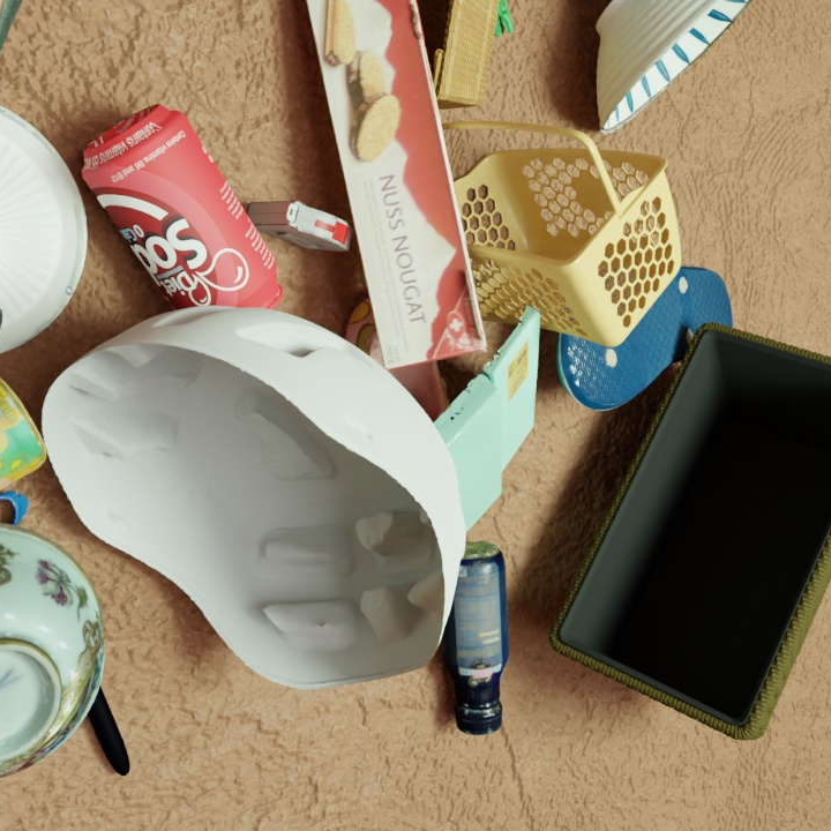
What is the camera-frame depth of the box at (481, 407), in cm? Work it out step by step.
Edge pixels: (534, 309), (467, 528)
Physical size across the view: about 17.8 cm
Apparent size = sqrt((534 - 467)^2 + (528 - 309)^2) = 229 px
Focal length: about 1060 px
Distance from the camera = focal length * physical size / apparent size = 1060 * 17.8 / 229 = 82.4 cm
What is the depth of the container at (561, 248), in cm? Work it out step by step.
Edge pixels: (463, 230), (679, 230)
Physical size across the view: about 16.0 cm
Apparent size = 679 - 463 = 216 px
Distance from the camera = focal length * physical size / apparent size = 1060 * 16.0 / 216 = 78.5 cm
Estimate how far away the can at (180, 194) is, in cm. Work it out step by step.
Edge pixels: (138, 111), (266, 308)
Physical size across the view: about 15.2 cm
Apparent size = sqrt((266 - 138)^2 + (308 - 111)^2) = 235 px
Distance from the camera = focal length * physical size / apparent size = 1060 * 15.2 / 235 = 68.6 cm
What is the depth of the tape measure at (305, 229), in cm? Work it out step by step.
Edge pixels: (247, 206), (349, 245)
Physical size across the view: about 7.7 cm
Apparent size = sqrt((349 - 247)^2 + (245 - 206)^2) = 109 px
Distance from the camera = focal length * physical size / apparent size = 1060 * 7.7 / 109 = 74.9 cm
